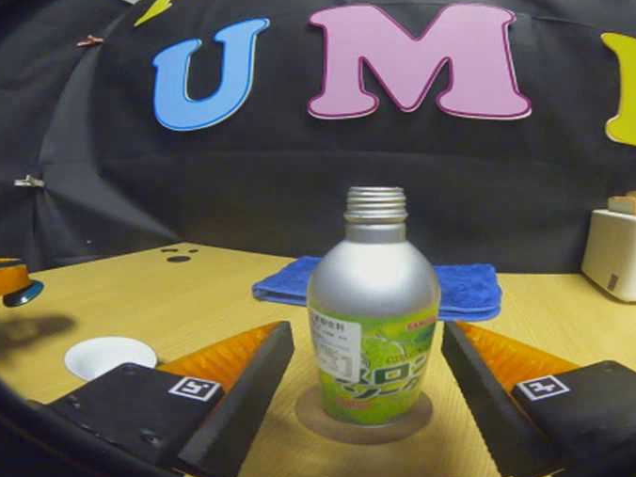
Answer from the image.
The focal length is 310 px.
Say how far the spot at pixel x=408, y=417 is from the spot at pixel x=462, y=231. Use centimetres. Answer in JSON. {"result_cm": 38.3}
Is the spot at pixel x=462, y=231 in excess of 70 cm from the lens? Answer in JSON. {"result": false}
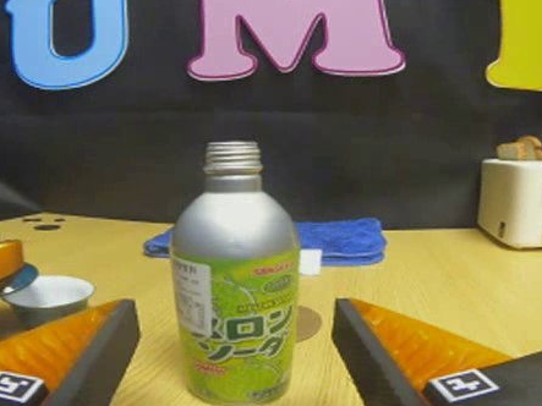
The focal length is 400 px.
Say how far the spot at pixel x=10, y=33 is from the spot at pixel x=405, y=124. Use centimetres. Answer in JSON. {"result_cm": 81.2}
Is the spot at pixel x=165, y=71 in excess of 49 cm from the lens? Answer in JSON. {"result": true}
